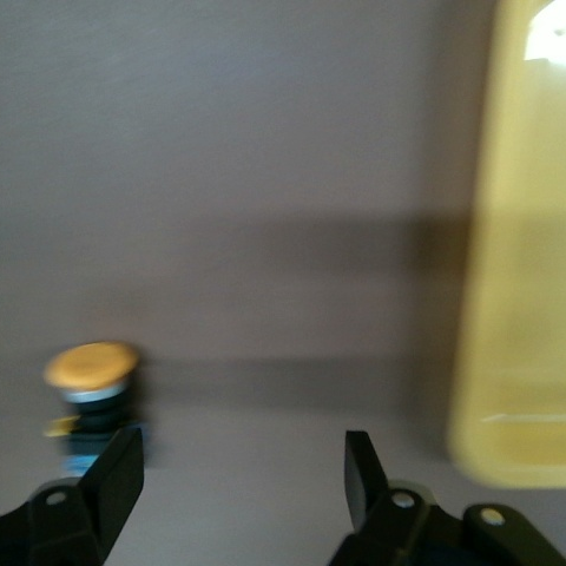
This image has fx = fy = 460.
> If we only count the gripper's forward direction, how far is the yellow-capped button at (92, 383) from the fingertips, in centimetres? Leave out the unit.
7
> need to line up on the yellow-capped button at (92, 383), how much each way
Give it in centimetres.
left: 8, then up: 0
